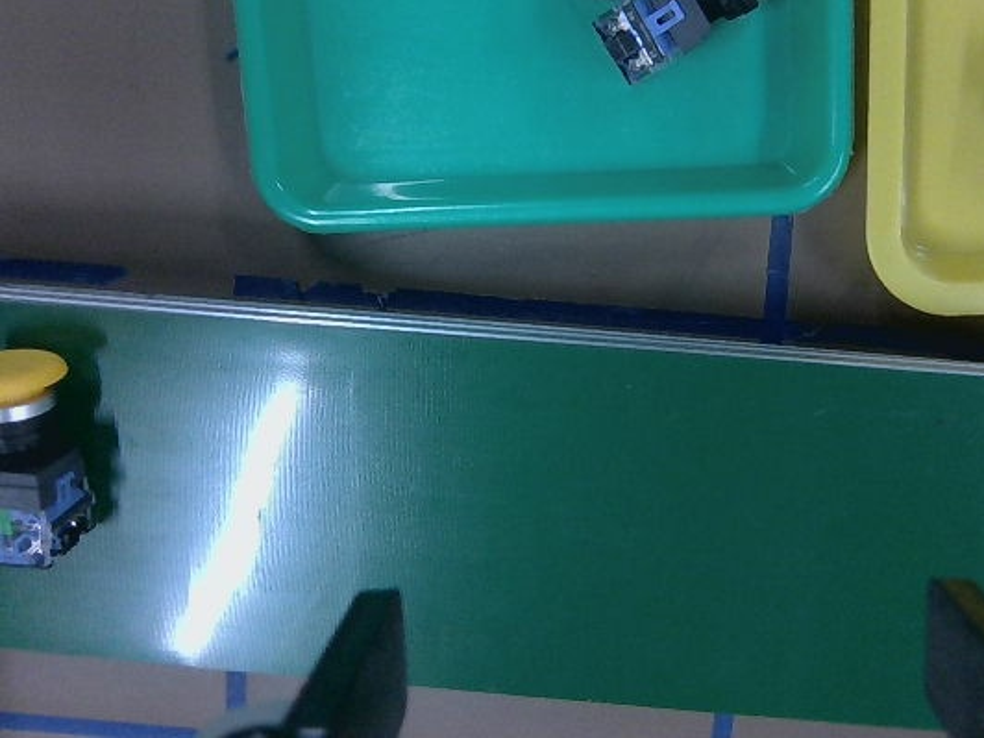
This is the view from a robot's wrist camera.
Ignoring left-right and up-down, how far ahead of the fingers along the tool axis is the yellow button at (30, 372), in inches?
6.3 in.
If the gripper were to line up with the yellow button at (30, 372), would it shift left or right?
Left.
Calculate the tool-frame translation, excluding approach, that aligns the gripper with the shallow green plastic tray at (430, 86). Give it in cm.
8.5 cm left, then 12.4 cm up.
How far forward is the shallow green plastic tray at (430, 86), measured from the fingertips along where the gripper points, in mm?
231 mm.
